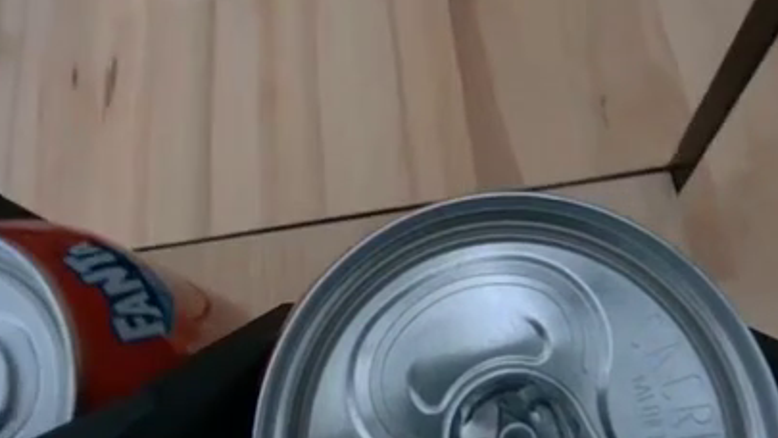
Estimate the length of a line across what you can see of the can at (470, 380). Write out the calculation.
Real span ~ 5.5 cm
Endpoints: (266, 380), (773, 380)
Apparent span = 773 - 266 = 507 px
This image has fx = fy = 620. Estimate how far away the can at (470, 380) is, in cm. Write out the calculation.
Distance = focal length * real span / apparent span = 620 * 5.5 / 507 = 6.7 cm
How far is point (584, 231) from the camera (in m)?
0.074
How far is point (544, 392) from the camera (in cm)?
6.9
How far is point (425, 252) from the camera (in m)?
0.074
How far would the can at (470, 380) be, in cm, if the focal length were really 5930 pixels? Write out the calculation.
Distance = focal length * real span / apparent span = 5930 * 5.5 / 507 = 64.3 cm
